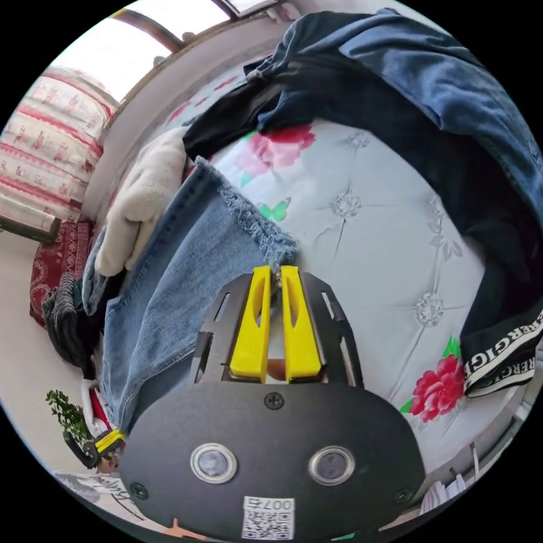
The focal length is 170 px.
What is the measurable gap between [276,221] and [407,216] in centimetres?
15.1

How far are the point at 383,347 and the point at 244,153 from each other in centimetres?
34.8

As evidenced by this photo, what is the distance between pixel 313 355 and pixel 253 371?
0.026m

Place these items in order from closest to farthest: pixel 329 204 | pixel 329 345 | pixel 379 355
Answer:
pixel 329 345 → pixel 379 355 → pixel 329 204

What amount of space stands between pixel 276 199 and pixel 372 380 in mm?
233

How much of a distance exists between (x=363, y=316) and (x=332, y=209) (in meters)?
0.118

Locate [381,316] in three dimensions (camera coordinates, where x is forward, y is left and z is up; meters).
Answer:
(0.136, -0.104, -0.042)

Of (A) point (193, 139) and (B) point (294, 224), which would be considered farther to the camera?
(A) point (193, 139)

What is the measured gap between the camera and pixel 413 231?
13.5cm

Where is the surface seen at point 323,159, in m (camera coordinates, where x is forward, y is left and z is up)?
(0.193, -0.070, 0.152)

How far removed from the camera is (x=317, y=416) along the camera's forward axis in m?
0.039

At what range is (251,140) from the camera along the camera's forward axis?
0.859 ft

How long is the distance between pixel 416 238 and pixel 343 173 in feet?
0.376

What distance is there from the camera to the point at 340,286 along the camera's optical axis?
0.515 ft

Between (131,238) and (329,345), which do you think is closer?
(329,345)

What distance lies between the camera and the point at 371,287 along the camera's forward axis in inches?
5.70

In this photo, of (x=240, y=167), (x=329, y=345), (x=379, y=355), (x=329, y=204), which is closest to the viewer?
(x=329, y=345)

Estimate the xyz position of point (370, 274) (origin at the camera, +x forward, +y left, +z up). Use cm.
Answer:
(14.7, -9.6, -0.3)

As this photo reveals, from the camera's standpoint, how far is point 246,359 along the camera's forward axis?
0.063m

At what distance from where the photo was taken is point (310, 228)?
181 mm

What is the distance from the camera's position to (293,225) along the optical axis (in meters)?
0.190

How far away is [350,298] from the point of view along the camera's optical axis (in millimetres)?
151

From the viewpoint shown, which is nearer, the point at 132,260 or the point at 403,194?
the point at 403,194
